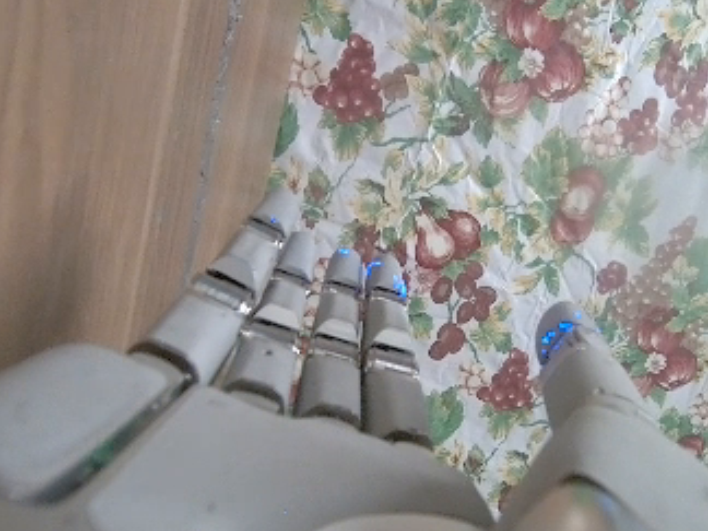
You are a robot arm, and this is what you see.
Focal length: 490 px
Question: What's the depth to the surface at (678, 326)? Round it. Reply in plain English.
Answer: As far as I can tell, the surface at (678, 326) is 25 inches from the camera.

Question: What's the depth of the surface at (523, 213) in this frame? Round it. Reply in plain English.
Answer: The surface at (523, 213) appears at a camera distance of 24 inches.

Question: How far is the surface at (184, 57) from where the picture was taken? Round it. Reply in plain English.
Answer: The surface at (184, 57) sits 11 inches from the camera.

